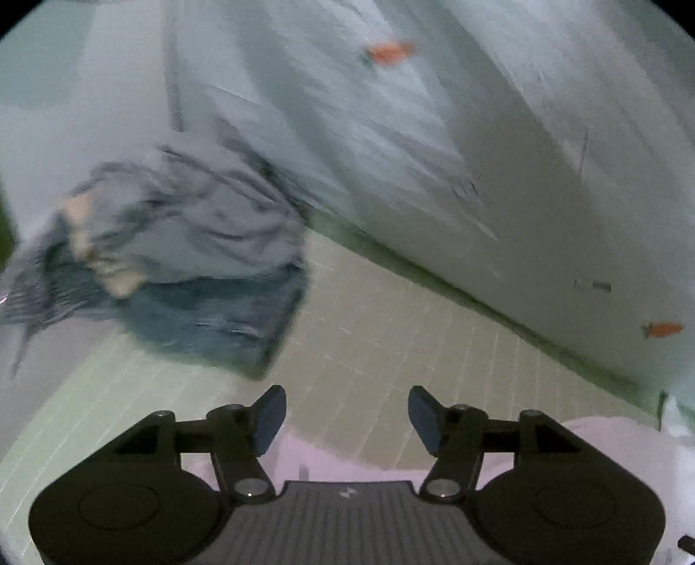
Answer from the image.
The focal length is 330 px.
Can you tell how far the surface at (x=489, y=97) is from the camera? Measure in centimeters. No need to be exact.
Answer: roughly 25cm
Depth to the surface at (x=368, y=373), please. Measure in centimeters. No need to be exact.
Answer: roughly 36cm
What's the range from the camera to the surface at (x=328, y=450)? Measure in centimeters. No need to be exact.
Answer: roughly 29cm
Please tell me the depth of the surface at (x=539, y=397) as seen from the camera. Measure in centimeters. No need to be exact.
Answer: roughly 37cm
